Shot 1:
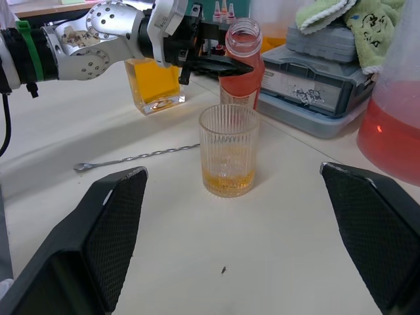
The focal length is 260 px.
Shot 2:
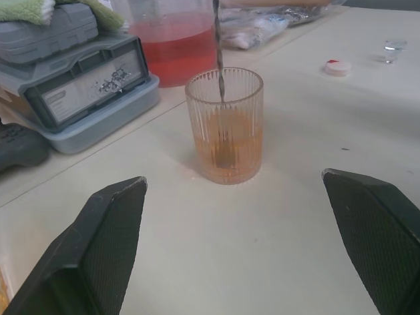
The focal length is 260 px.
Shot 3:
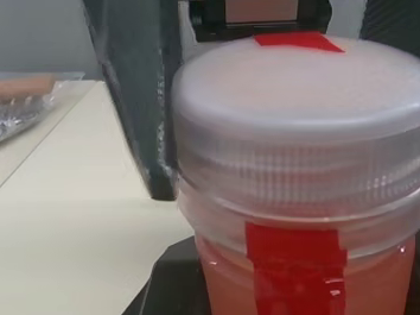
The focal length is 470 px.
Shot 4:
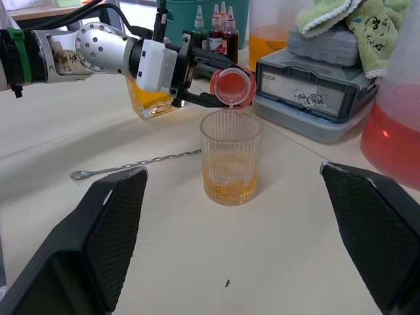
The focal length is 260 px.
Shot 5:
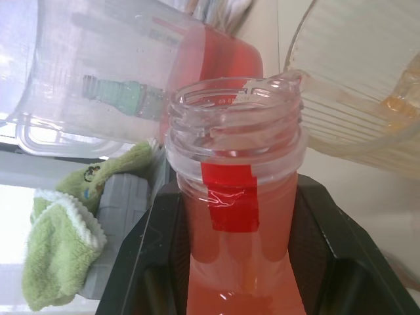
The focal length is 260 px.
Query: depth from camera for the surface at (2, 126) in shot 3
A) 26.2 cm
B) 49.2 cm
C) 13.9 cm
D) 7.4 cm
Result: B
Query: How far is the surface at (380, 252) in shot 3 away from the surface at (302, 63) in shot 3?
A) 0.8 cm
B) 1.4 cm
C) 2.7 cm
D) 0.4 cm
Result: C
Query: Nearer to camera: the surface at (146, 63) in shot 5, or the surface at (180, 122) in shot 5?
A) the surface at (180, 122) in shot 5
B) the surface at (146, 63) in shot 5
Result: A
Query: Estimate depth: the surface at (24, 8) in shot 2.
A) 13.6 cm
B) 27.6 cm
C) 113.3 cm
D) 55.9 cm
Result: B
